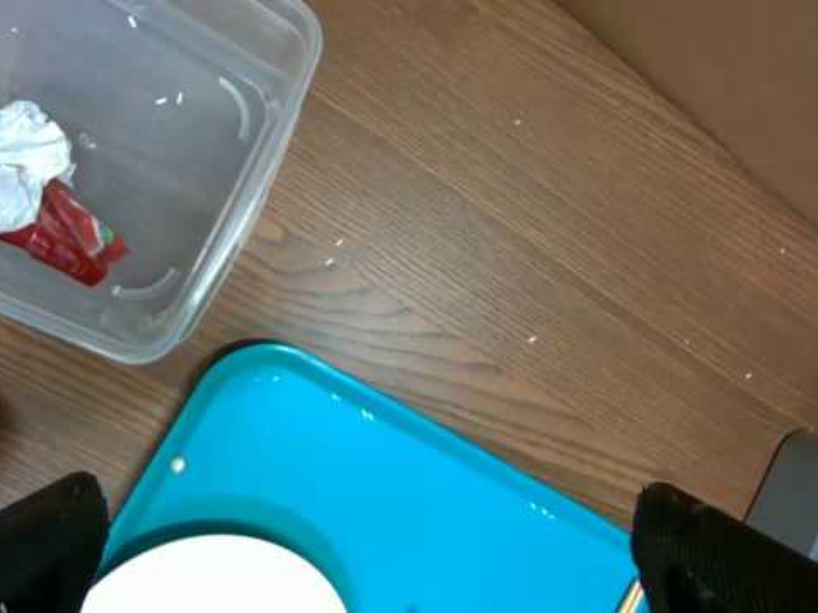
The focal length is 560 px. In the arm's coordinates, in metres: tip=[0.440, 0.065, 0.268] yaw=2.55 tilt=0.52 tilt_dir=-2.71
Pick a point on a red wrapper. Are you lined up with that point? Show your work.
Red wrapper: pixel (65, 239)
Going straight down, the gripper lands at: (248, 353)
Error right in the image ~ -0.100 m
Error up in the image ~ 0.065 m
Image right, in the arm's axes = (cos(yaw), sin(yaw)) = (cos(2.55), sin(2.55)) = (-0.830, 0.558)
Image up, in the arm's axes = (-sin(yaw), cos(yaw)) = (-0.558, -0.830)
Move = error right * image right + error up * image up = -0.100 * (-0.830, 0.558) + 0.065 * (-0.558, -0.830) = (0.047, -0.110) m
Goal = tip + move = (0.440, 0.065) + (0.047, -0.110) = (0.487, -0.045) m
Length of the move = sqrt(0.047**2 + (-0.110)**2) = 0.120 m
Lined up (within 0.02 m)? 0.120 >= 0.02, so no
